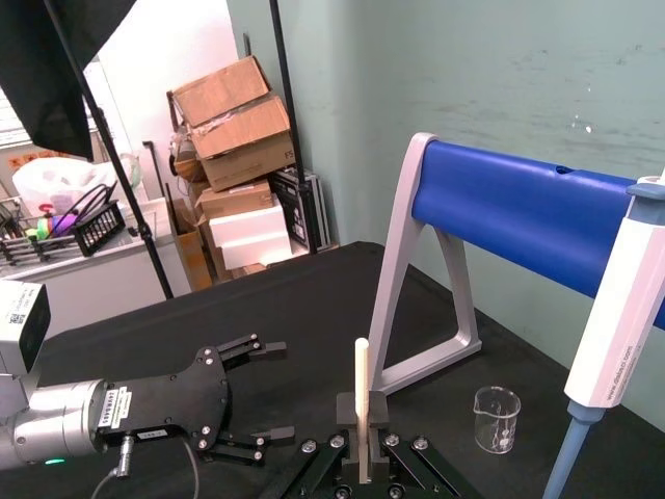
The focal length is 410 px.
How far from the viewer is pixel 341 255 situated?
775 millimetres

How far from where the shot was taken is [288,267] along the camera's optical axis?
75.5 cm

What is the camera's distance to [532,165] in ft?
0.885

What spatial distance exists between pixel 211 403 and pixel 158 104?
237.6 cm

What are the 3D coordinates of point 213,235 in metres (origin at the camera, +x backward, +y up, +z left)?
(-1.693, 0.086, 0.510)

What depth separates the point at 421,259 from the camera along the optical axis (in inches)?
48.32

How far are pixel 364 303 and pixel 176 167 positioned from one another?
1751 mm

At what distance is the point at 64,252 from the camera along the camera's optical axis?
1113 millimetres

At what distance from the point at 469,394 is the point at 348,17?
1.119 meters

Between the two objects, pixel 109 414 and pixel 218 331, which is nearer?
pixel 109 414

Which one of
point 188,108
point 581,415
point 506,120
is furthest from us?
point 188,108

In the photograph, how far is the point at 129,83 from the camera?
219.8 centimetres

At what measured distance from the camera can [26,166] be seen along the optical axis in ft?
3.934

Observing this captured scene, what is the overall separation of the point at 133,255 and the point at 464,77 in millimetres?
956

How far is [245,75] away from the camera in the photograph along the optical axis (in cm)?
161.0

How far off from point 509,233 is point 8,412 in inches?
14.05

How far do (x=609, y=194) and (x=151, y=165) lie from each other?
2.552 metres

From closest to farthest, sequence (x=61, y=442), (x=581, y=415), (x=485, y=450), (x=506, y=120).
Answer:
(x=581, y=415), (x=61, y=442), (x=485, y=450), (x=506, y=120)

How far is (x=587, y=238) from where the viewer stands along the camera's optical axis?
0.789ft

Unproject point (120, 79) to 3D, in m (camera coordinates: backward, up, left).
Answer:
(-2.171, 0.946, 1.160)

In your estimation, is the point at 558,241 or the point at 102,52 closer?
the point at 558,241

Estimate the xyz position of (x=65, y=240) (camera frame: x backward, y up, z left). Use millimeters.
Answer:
(-1103, 42, 736)
